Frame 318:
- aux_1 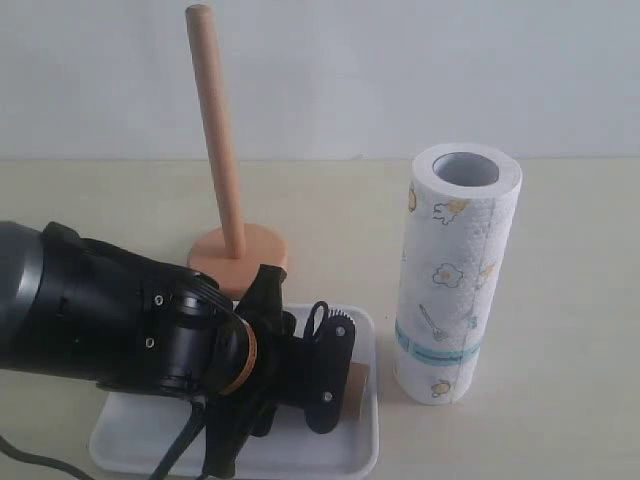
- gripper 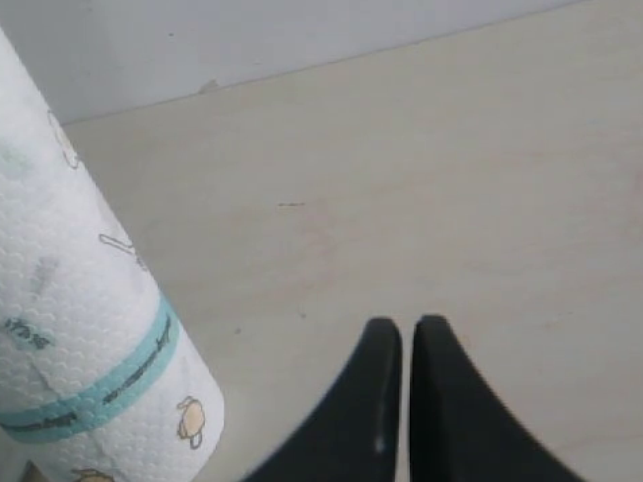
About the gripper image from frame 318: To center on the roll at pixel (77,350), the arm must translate left.
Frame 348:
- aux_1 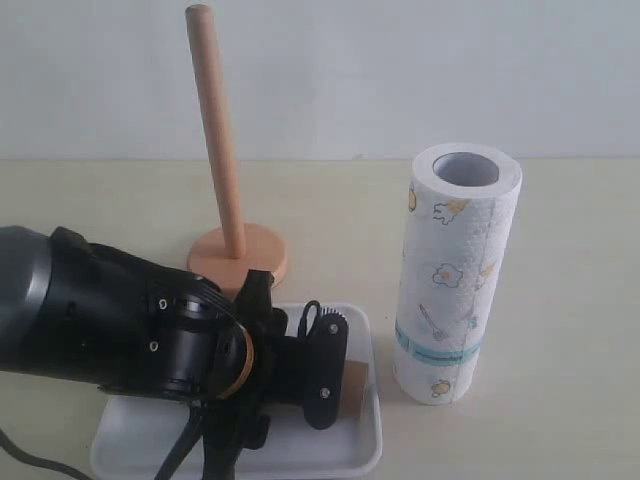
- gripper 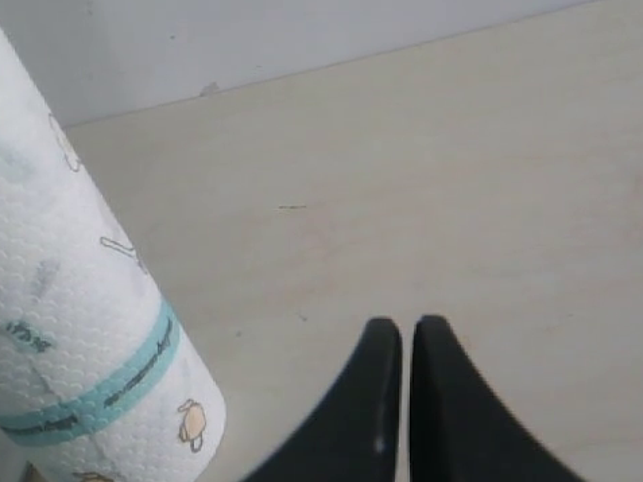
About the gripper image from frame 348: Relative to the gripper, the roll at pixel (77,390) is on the left.
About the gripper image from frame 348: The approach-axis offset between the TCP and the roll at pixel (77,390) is 12 cm.
